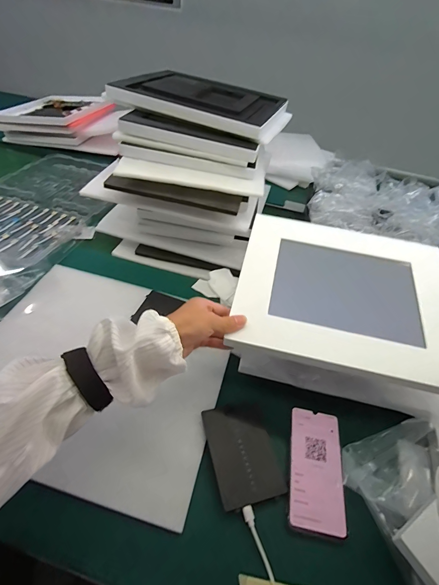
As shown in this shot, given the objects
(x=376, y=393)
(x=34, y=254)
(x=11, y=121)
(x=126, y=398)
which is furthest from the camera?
(x=11, y=121)

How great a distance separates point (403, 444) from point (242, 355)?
9.74 inches

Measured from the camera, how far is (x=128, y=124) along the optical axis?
55.2 cm

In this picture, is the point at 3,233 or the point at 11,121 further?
the point at 11,121

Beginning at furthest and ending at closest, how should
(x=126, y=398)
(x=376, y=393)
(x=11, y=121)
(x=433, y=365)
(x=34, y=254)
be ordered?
(x=11, y=121) > (x=34, y=254) > (x=376, y=393) > (x=433, y=365) > (x=126, y=398)

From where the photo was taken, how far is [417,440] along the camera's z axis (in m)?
0.418

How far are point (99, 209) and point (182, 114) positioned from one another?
0.307m

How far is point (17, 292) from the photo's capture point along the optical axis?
0.547 meters

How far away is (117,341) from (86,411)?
0.085m

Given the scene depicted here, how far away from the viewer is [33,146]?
978 millimetres

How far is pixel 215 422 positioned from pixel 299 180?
819 millimetres

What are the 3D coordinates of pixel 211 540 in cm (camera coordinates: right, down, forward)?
(-0.9, 27.4, 33.9)

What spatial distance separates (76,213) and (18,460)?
0.626 metres

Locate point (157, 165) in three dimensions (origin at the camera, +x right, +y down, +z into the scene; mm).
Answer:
(-112, -230, 557)

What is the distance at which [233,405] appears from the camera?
1.446ft

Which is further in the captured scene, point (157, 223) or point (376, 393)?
point (157, 223)

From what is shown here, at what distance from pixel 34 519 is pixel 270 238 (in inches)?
18.48

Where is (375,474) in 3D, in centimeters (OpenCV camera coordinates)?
(19.8, 23.2, 39.1)

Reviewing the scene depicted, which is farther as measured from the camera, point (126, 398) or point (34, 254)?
point (34, 254)

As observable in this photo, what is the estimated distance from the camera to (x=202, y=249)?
2.173ft

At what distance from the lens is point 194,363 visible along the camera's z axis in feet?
1.552

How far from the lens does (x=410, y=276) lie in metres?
0.466

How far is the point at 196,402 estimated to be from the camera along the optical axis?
1.427 feet
